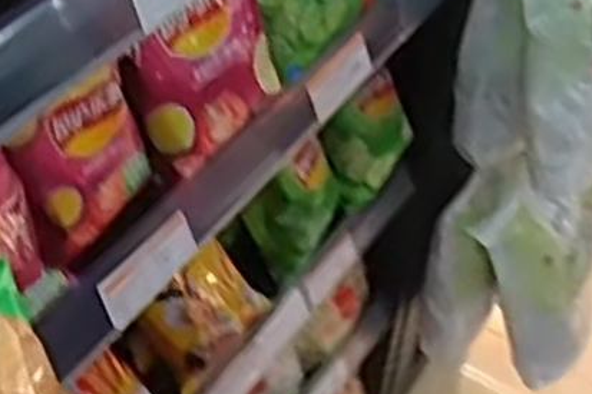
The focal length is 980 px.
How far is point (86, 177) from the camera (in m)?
0.669
